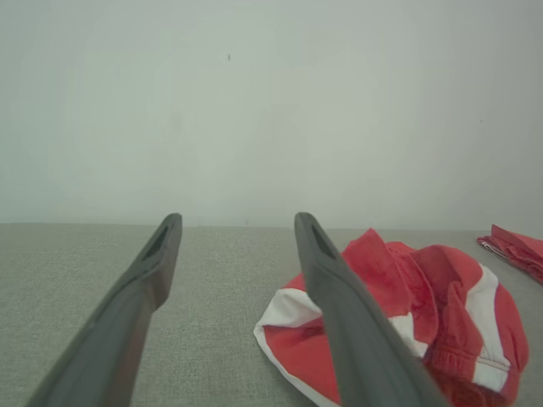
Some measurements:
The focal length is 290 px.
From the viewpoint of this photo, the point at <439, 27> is 58 cm away.
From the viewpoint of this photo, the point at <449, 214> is 75 cm away.
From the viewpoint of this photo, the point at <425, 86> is 61 cm away.
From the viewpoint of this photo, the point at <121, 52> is 45 cm away.
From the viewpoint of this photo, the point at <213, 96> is 51 cm away.
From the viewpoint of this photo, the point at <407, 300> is 20 cm away.
